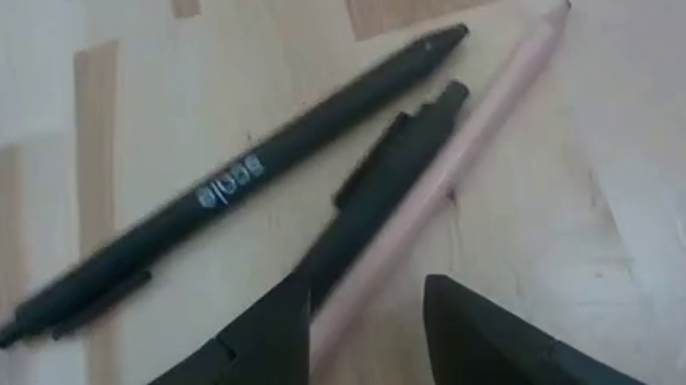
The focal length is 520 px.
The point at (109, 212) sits 14.4 centimetres from the camera.
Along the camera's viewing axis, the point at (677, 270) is 11.6 centimetres out.
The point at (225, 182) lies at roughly 13.1 centimetres from the camera.
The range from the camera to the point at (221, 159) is 14.3 centimetres.
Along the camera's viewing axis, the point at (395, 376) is 11.8 centimetres out.
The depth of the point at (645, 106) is 12.9 centimetres.
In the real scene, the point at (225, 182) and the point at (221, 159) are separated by 1.4 centimetres, point to point.
